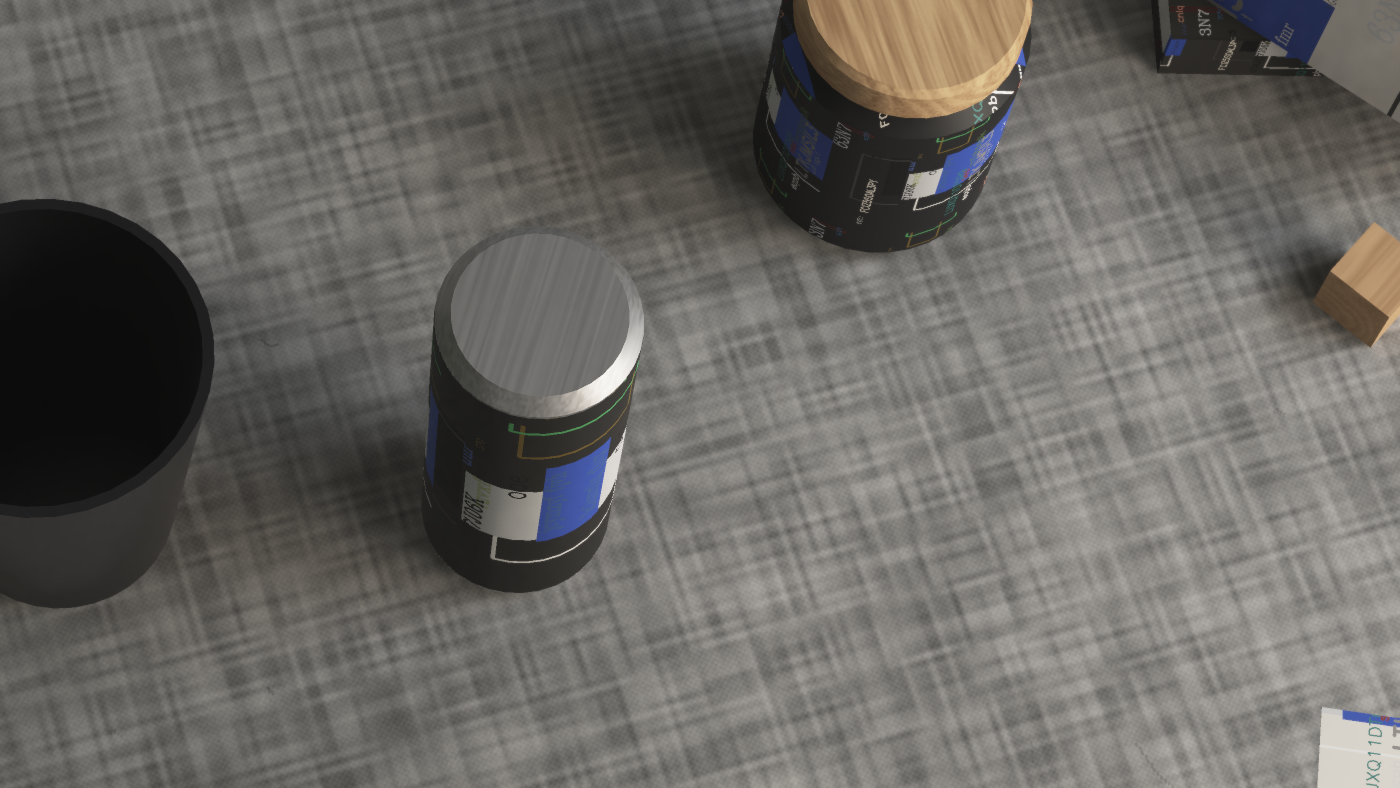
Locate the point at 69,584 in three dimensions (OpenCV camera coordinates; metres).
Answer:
(-0.170, 0.051, 1.035)

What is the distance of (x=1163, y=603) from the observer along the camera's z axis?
1.093 metres

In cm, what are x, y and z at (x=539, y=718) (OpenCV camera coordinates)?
(-4.4, 9.0, 106.2)

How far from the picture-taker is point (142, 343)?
1038mm

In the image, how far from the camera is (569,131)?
1135 mm

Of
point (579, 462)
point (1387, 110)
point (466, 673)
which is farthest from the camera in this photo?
point (1387, 110)

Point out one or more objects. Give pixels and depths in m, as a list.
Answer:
- can [528,406]: 0.955 m

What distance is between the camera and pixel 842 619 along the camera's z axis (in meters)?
1.082

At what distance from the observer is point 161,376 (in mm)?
1041

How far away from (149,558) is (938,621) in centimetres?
22.1

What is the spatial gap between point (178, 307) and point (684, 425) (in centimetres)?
16.7

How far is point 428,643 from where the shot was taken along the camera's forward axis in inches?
42.04

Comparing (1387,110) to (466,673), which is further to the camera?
(1387,110)

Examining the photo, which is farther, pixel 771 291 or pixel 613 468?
pixel 771 291

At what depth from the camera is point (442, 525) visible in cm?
105.1

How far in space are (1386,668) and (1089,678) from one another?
0.282 ft

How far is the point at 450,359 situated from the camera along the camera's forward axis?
3.147 ft

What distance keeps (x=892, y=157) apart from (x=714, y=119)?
0.299 feet
